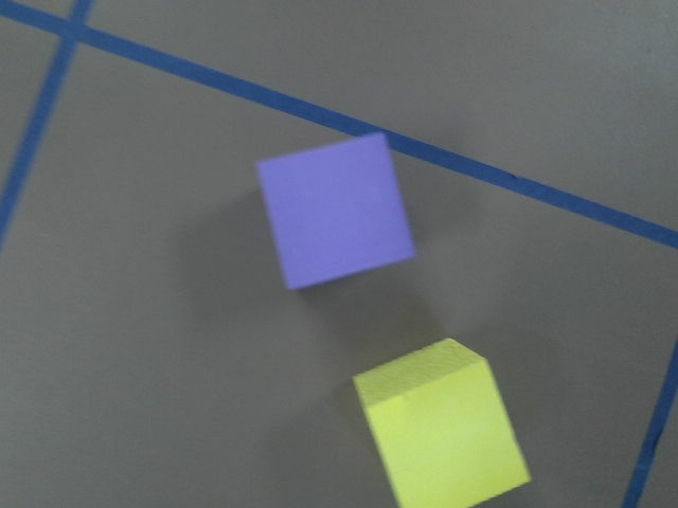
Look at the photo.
Along the camera's axes, how far is it from the purple block seen at (x=337, y=217) to the yellow block seen at (x=431, y=402) in each of left/right, up/down and forward/back?
A: 4.1 cm right, 8.1 cm down and 0.2 cm forward
B: 4.1 cm left, 8.1 cm up and 0.2 cm forward
C: 4.1 cm left, 8.1 cm down and 0.2 cm forward
D: 4.1 cm right, 8.1 cm up and 0.2 cm forward
Answer: A
Compared with 2 cm, is the purple block seen at (x=337, y=217) wider?
A: No
B: Yes
Answer: B
